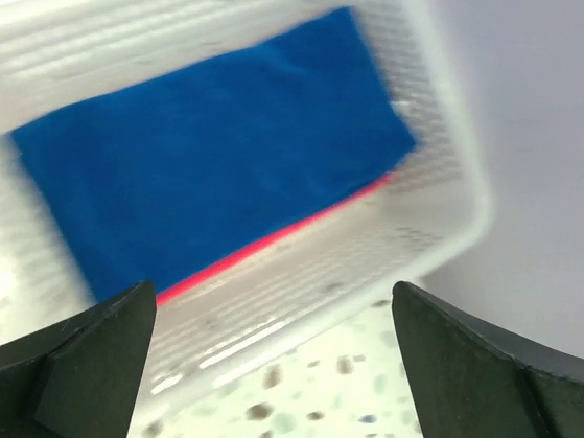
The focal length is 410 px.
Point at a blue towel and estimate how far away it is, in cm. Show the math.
Pixel: (167, 173)
Opposite edges: (58, 225), (375, 68)
Span in pixels = sqrt((375 - 58)^2 + (225 - 68)^2) = 354 px
Physical span ≈ 28.6 cm
Distance = focal length * physical span / span in pixels = 410 * 28.6 / 354 = 33.1 cm
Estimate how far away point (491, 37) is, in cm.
29.2
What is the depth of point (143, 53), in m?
0.327
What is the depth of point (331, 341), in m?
0.408
